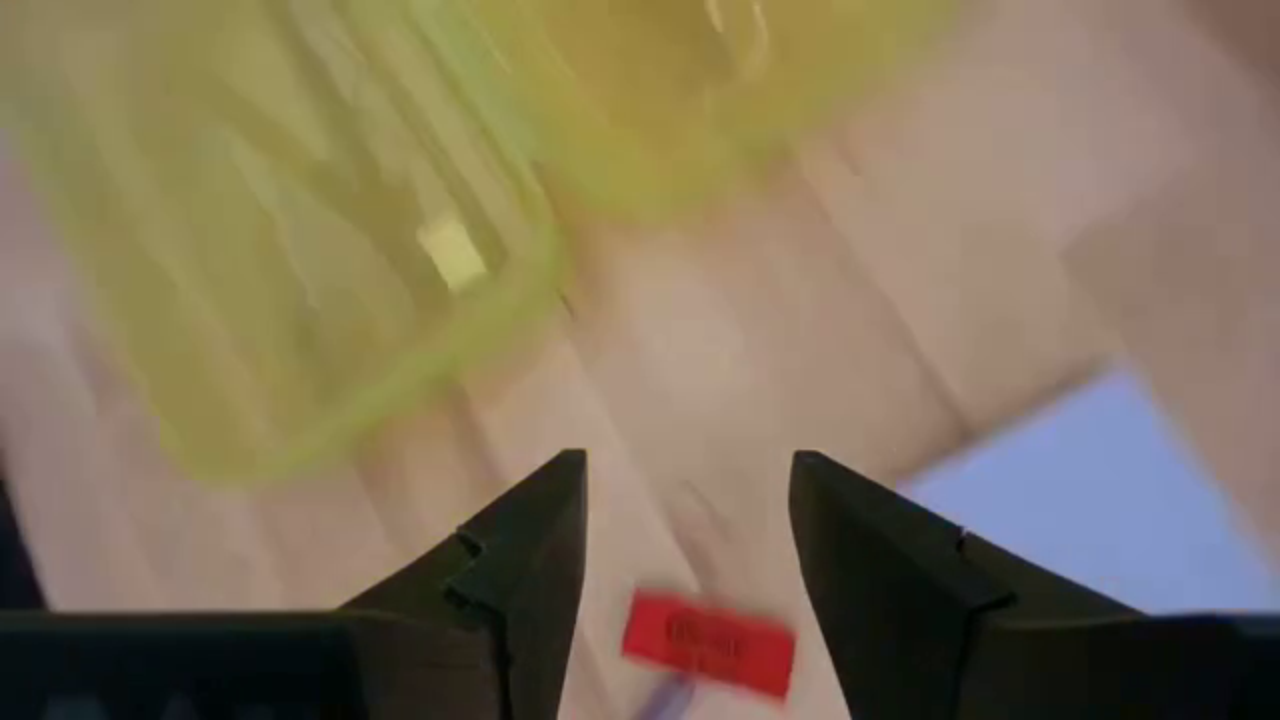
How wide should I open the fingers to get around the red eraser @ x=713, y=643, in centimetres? 2.0 cm.
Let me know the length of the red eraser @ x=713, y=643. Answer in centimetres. 5.0 cm.
